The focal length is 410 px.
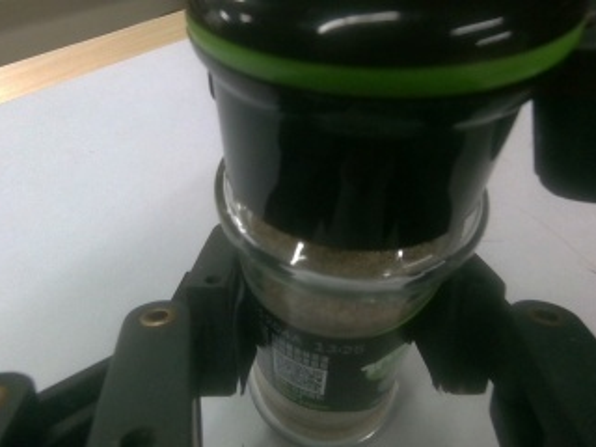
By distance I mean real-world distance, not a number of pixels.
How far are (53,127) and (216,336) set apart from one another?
0.201 m

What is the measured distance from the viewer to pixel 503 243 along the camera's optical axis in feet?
0.533

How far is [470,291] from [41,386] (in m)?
0.122

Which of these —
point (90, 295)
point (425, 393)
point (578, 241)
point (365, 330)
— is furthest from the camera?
point (578, 241)

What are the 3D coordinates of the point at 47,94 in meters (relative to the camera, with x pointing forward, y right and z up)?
(0.233, -0.148, 0.076)

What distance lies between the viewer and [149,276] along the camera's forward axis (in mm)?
146

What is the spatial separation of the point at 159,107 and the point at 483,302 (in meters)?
0.210

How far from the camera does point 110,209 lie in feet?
0.557

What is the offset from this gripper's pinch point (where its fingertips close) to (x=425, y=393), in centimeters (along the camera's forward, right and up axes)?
(0.6, 3.1, -4.3)

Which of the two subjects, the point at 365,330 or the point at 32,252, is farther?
the point at 32,252

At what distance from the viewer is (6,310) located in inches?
5.32

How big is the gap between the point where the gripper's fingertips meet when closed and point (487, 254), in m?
0.080

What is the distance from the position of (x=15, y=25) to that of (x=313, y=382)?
1.510 metres

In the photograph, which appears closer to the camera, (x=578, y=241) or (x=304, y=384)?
(x=304, y=384)

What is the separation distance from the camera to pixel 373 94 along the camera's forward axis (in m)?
0.033

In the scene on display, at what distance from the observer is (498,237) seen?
0.164 m

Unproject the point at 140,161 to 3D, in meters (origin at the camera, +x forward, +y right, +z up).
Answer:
(0.193, -0.076, 0.030)

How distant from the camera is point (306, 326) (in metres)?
0.060

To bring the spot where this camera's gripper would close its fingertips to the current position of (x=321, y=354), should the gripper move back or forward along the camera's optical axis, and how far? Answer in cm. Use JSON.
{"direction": "back", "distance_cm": 4.9}

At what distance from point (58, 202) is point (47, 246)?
0.085ft

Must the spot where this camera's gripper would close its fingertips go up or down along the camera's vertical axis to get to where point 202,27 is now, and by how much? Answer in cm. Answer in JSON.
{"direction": "up", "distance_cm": 2.6}

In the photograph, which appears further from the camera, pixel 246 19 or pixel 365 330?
pixel 365 330

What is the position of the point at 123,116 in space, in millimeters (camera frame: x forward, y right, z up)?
(220, -96, 59)

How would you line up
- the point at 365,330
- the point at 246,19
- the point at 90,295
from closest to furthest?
the point at 246,19 < the point at 365,330 < the point at 90,295

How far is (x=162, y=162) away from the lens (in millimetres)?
193

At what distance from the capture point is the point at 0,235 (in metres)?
0.158
